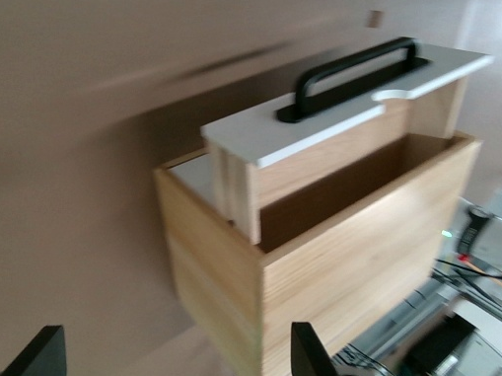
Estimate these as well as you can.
What's the straight-line gap from fingertip to the handle located at <307, 107>? Reply in plain English.
=> That's about 23.1 centimeters.
